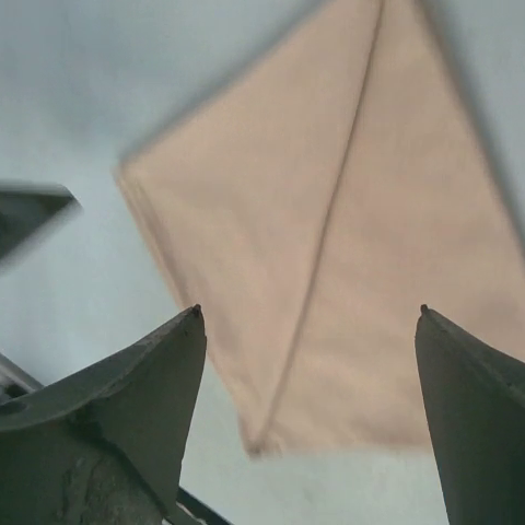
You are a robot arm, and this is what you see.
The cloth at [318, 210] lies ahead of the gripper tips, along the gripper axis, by 117 mm.
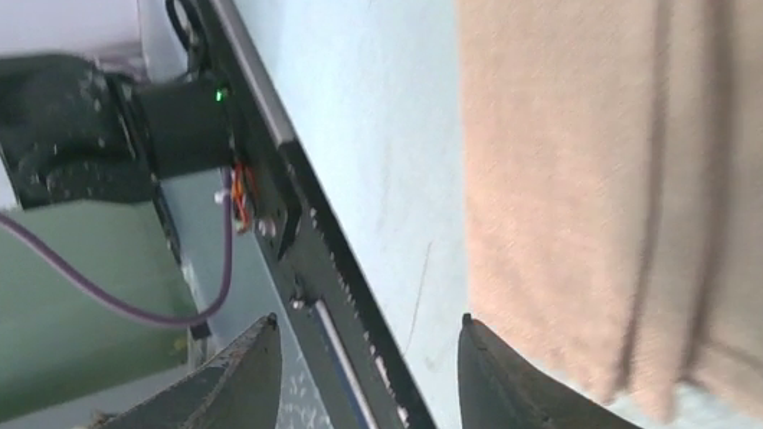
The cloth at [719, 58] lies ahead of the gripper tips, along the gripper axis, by 27 mm.
